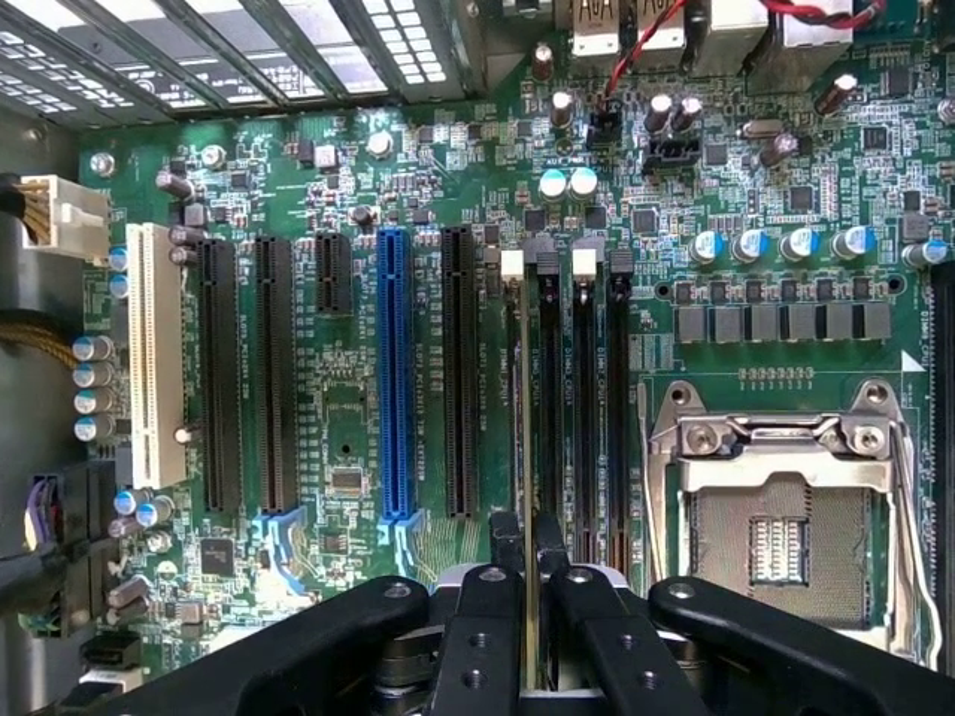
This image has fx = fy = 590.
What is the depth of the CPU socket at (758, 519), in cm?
16.7
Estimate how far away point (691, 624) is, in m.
0.096
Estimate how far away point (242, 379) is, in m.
0.197
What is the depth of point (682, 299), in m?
0.179
